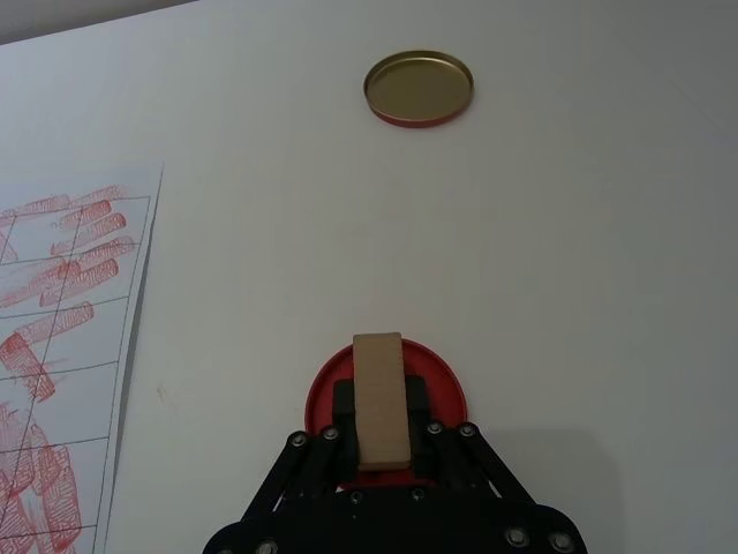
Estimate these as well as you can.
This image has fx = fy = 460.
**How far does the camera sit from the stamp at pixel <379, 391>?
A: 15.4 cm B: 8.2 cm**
A: 15.4 cm

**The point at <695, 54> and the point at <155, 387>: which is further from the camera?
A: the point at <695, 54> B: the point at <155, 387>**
A: the point at <695, 54>

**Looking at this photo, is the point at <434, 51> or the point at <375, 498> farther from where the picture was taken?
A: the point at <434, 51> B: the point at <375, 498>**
A: the point at <434, 51>

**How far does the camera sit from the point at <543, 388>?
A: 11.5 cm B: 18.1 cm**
B: 18.1 cm

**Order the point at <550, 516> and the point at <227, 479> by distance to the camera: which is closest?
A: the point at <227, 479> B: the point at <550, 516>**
B: the point at <550, 516>

